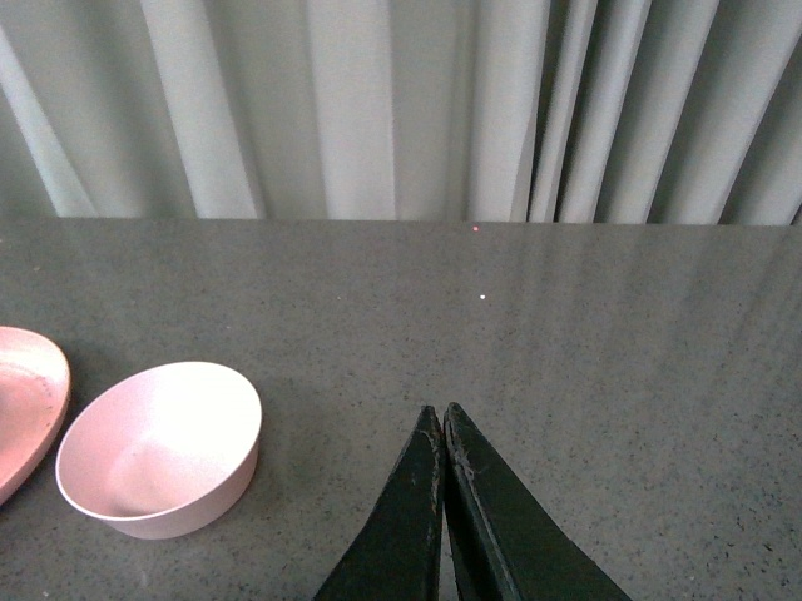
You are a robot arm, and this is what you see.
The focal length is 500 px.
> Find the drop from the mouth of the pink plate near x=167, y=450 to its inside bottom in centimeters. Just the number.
4.1
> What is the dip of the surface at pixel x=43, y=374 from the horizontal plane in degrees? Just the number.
39
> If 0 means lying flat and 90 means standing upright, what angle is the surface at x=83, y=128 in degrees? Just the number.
86
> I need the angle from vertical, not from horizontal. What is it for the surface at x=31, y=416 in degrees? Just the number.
77
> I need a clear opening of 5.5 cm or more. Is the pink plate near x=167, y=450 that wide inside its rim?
Yes.
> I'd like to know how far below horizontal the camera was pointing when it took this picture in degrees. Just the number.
35
